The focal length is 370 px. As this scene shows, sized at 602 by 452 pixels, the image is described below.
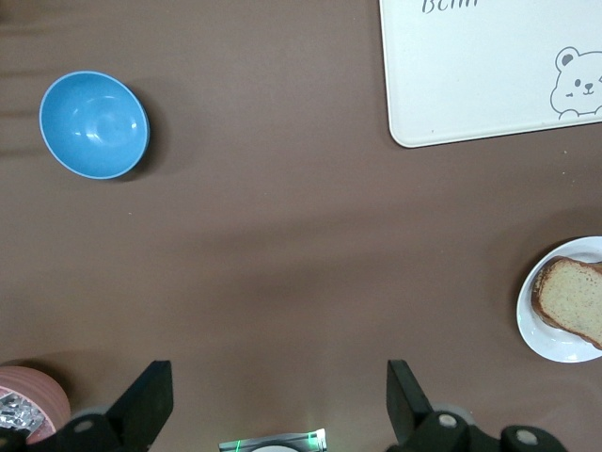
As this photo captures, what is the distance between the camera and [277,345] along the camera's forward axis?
612 mm

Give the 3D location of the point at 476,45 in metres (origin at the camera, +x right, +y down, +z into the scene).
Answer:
(0.246, -0.263, 0.515)

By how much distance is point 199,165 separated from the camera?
0.535 meters

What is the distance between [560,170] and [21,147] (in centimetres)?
80.7

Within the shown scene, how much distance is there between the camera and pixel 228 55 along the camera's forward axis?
0.502m

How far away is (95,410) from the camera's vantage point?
2.012 feet

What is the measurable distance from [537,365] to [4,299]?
904 mm

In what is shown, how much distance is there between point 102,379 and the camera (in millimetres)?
612

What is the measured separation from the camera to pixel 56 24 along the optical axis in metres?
0.482

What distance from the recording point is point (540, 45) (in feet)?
1.700

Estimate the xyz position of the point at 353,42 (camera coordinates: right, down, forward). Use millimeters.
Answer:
(69, -262, 506)

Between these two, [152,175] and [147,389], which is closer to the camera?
[147,389]

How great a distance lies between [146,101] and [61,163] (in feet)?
0.457

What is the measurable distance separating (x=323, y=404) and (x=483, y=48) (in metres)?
0.624

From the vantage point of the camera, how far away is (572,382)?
0.659 m

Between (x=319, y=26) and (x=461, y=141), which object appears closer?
(x=319, y=26)

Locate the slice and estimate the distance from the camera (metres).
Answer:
(572, 300), 0.553 metres

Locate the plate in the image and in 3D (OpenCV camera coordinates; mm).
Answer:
(555, 344), at (426, 193, 612)

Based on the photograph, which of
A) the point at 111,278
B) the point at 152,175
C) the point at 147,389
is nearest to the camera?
the point at 147,389
